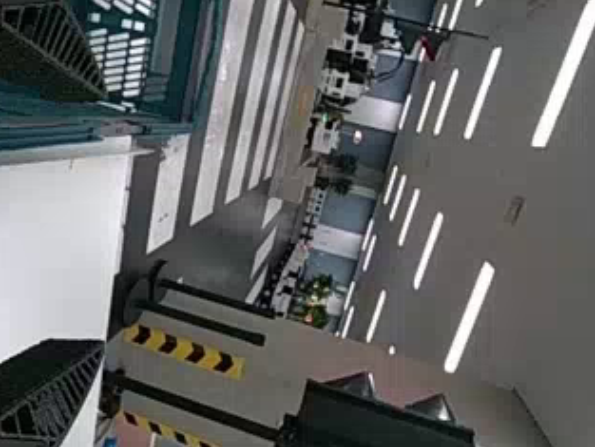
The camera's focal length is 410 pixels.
Which is more close to camera, the surface at (569, 398) or the surface at (371, 23)?
The surface at (569, 398)
Depth-wise, which is further back, the surface at (151, 177) or the surface at (248, 185)?
The surface at (248, 185)
In three-dimensional space, how far apart are the surface at (151, 177) and the surface at (371, 23) (m)? A rough figure will do.
About 8.5 metres
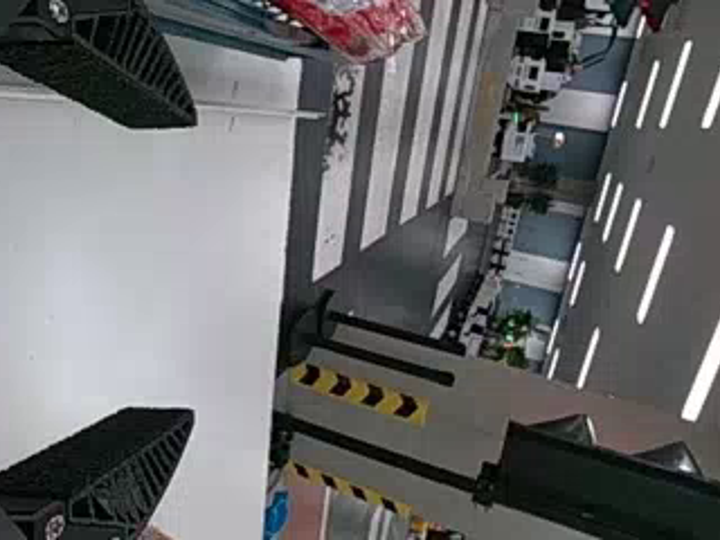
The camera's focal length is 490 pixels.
Which is more close to camera, the surface at (309, 127) or the surface at (59, 392)?
The surface at (59, 392)
Depth-wise, which is further back, the surface at (349, 275) or the surface at (385, 291)?
The surface at (385, 291)
In three-dimensional space, how far apart are the surface at (430, 147) and the surface at (435, 478) (m)? A rough figure will do.
About 3.4 metres
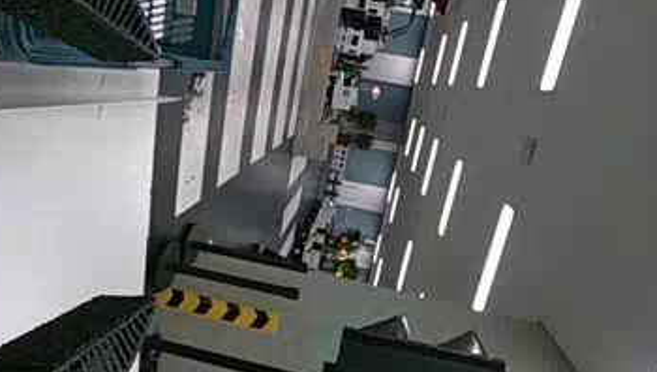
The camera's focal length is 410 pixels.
Which is more close to camera, the surface at (560, 119) or the surface at (98, 217)?
The surface at (98, 217)
Depth-wise, which is further back, the surface at (432, 91) or the surface at (443, 320)?
The surface at (432, 91)
In three-dimensional space, how far apart are the surface at (432, 91) and the surface at (534, 263) (m)? A rough figure will do.
About 7.8 metres
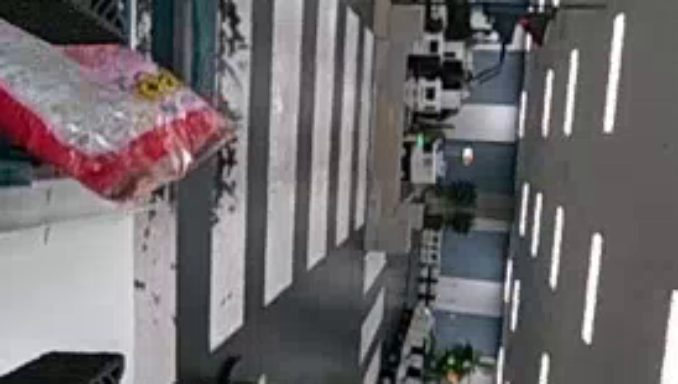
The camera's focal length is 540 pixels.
Which is more close to camera, the surface at (152, 333) or the surface at (3, 305)?
The surface at (3, 305)
Depth-wise, which is further back, the surface at (674, 248) or the surface at (142, 360)?
The surface at (674, 248)
In three-dimensional space, how far apart are the surface at (152, 333) and the surface at (142, 360) (m)? A rough figure will do.
About 0.1 metres
